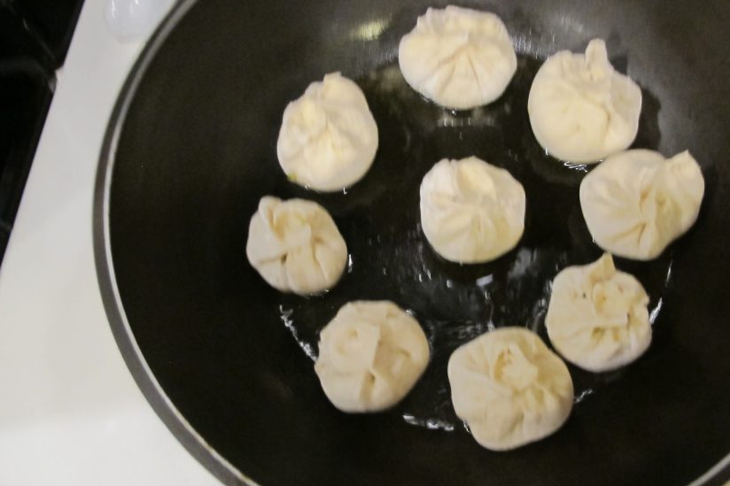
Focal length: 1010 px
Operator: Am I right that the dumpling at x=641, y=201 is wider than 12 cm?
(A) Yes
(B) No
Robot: (B) No
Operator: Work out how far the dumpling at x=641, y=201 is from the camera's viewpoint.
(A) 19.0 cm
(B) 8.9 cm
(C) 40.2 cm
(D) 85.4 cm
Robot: (C) 40.2 cm
